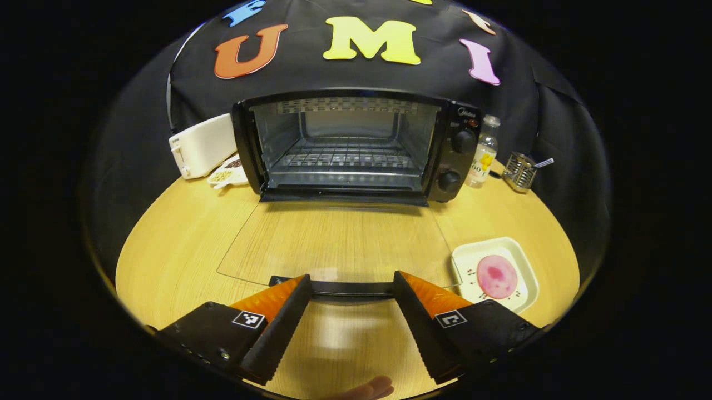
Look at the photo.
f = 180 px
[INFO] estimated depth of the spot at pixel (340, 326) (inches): 5.3
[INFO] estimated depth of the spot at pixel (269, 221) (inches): 9.7
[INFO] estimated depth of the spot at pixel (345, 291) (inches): 5.8
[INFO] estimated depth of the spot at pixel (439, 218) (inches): 10.2
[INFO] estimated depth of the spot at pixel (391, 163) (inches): 11.8
